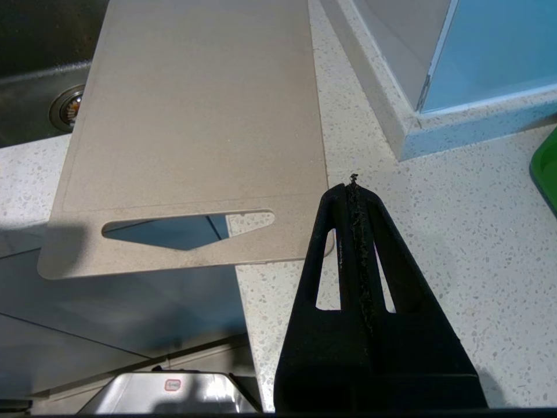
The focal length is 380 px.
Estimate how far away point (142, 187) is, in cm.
36.4
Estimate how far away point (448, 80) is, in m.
0.30
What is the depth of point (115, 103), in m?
0.41
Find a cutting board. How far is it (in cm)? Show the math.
Position in the image: (196, 116)
Endpoints: (71, 139), (322, 139)
Span in the image = 322 - 71 = 251 px
Physical span: about 26.1 cm
Depth = focal length * physical span / span in the image = 380 * 26.1 / 251 = 39.5 cm
